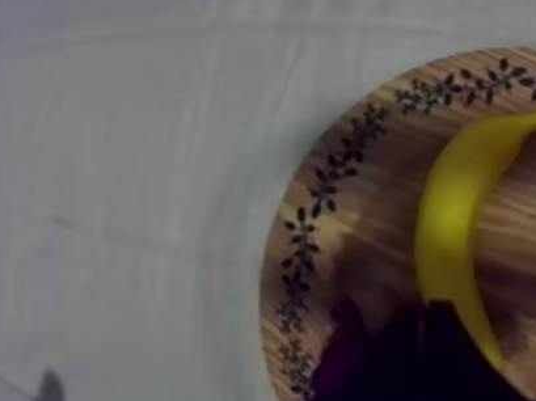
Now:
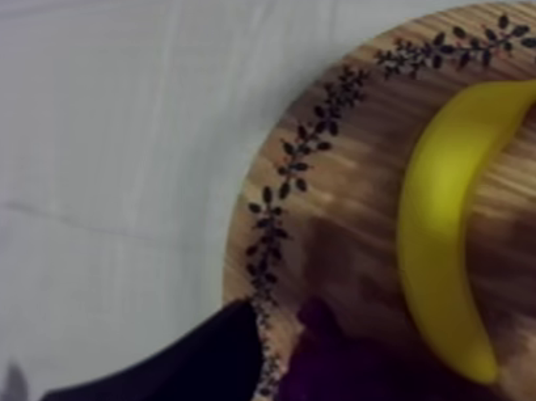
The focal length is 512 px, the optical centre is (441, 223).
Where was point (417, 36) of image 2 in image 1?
[430, 77]
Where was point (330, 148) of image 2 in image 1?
[357, 174]
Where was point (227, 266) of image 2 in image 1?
[264, 277]
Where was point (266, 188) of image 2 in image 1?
[300, 208]
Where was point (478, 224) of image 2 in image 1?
[484, 238]
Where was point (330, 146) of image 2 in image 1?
[357, 172]
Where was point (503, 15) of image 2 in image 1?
[504, 58]
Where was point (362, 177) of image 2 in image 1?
[384, 199]
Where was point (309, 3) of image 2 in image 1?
[336, 47]
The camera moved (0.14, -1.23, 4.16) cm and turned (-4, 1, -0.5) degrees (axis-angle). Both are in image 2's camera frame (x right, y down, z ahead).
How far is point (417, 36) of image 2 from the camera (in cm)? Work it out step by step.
In image 1: (430, 77)
Lens distortion: too large to triangulate
Estimated depth ≈ 24.5 cm
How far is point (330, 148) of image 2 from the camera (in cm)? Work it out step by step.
In image 1: (357, 174)
Lens distortion: small
Without the rotation = (357, 174) rotated by (4, -1, 0.5) degrees = (348, 137)
Shift in x = 348 - 330 = 18 px
Pixels from centre = 348 - 441 = -93 px
Depth = (focal length * move right - pixels from centre * move ahead) / shift = (512 * 0.14 - (-93) * 4.16) / 18 = (71.68 - (-386.88)) / 18 = 458.56 / 18 = 25.5 cm
